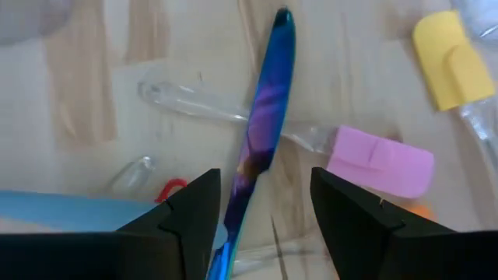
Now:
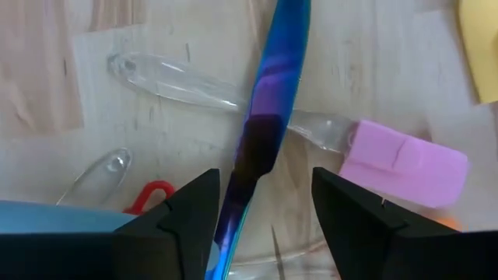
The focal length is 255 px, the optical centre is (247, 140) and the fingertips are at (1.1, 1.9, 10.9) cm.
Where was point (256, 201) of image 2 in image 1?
[257, 196]
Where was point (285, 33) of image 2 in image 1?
[276, 60]
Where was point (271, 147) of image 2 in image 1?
[268, 150]
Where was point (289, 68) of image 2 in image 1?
[280, 89]
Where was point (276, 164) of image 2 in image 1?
[272, 164]
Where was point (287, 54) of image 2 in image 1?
[279, 78]
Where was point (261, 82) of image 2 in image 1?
[259, 100]
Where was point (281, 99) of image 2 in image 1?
[275, 113]
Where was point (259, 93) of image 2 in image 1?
[257, 109]
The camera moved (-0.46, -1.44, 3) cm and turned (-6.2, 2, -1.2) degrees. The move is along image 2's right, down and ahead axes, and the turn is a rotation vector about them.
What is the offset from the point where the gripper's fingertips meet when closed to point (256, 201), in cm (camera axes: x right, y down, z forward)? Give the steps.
In image 1: (257, 196)
Lens distortion: small
Without the rotation = (257, 196) rotated by (6.2, -2, 1.2) degrees = (247, 168)
Shift in y = 168 − 201 = -33 px
Pixels from centre = 168 − 140 = 28 px
Depth = (focal length × move down − pixels from centre × move ahead) / shift = (255 × (-1.44) − 28 × 3) / (-33) = (-367.2 − 84) / (-33) = -451.2 / (-33) = 13.7 cm
Right of the camera = (x − centre x) × depth / focal length = (256 − 247) × 13.7 / 255 = 0.5 cm
Down from the camera = (y − centre y) × depth / focal length = (201 − 140) × 13.7 / 255 = 3.3 cm
From the fingertips = (right, down, depth) − fingertips = (0.5, 3.3, 13.7) − (1.1, 1.9, 10.9) = (-0.6, 1.4, 2.8) cm
If I closed now, would that point be between the fingertips? no
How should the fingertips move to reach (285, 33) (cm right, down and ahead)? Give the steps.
In image 1: (276, 60)
Lens distortion: small
Without the rotation = (276, 60) rotated by (6.2, -2, 1.2) degrees = (270, 29)
Shift in x = 270 − 285 = -15 px
Pixels from centre = 270 − 247 = 23 px
Depth = (focal length × move right − pixels from centre × move ahead) / shift = (255 × (-0.46) − 23 × 3) / (-15) = (-117.3 − 69) / (-15) = -186.3 / (-15) = 12.4 cm
Right of the camera = (x − centre x) × depth / focal length = (285 − 247) × 12.4 / 255 = 1.8 cm
Down from the camera = (y − centre y) × depth / focal length = (33 − 140) × 12.4 / 255 = -5.2 cm
From the fingertips = (right, down, depth) − fingertips = (1.8, -5.2, 12.4) − (1.1, 1.9, 10.9) = (0.7, -7.1, 1.5) cm
If I closed now, would that point be between the fingertips? no
